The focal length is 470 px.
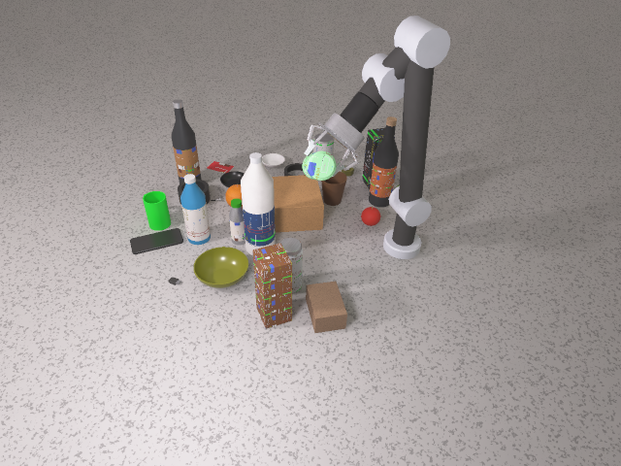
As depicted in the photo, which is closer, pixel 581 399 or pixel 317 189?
pixel 581 399

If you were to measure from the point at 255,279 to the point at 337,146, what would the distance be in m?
0.904

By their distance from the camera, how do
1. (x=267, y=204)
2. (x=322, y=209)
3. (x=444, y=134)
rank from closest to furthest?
(x=267, y=204), (x=322, y=209), (x=444, y=134)

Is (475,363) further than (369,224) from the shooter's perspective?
No

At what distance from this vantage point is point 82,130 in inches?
75.91

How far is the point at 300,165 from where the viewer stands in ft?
5.670

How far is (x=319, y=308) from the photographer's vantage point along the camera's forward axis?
1158 millimetres

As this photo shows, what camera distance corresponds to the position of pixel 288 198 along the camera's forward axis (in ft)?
4.733

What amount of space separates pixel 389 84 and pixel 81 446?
999 millimetres

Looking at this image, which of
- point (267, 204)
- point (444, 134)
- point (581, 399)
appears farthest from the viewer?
point (444, 134)

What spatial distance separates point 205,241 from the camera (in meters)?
1.412

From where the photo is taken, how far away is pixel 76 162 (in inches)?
68.53

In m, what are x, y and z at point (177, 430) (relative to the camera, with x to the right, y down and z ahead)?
(-0.273, 0.404, 0.969)

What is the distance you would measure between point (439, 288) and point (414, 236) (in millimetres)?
188

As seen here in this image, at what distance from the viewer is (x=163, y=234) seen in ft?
4.691

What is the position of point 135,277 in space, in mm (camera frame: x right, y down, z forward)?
(-481, 121, 1300)

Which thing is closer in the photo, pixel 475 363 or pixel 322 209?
pixel 475 363

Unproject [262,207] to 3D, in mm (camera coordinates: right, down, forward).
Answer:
(-129, -69, 1267)

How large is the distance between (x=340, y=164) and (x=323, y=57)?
5.695 feet

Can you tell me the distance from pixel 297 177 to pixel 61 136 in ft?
3.388

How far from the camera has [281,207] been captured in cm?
140.7

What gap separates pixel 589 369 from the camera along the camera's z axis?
1111mm

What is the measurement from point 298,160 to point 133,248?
0.703 m
